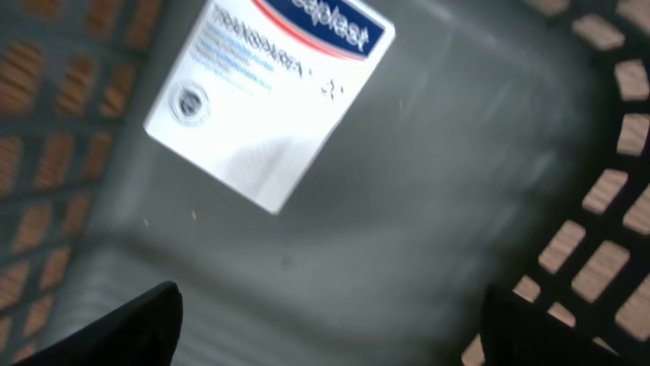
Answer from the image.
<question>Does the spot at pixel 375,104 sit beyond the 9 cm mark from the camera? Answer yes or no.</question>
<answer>yes</answer>
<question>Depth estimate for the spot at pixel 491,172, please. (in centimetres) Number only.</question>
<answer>18.6</answer>
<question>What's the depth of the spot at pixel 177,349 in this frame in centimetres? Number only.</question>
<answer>22.5</answer>
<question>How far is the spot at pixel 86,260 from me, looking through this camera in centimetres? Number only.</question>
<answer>20.6</answer>
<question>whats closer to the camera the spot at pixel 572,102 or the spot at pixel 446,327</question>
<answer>spot at pixel 572,102</answer>
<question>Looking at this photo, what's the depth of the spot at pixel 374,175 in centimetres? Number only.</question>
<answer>19.0</answer>
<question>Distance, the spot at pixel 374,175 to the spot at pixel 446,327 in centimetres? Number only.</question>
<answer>11.1</answer>
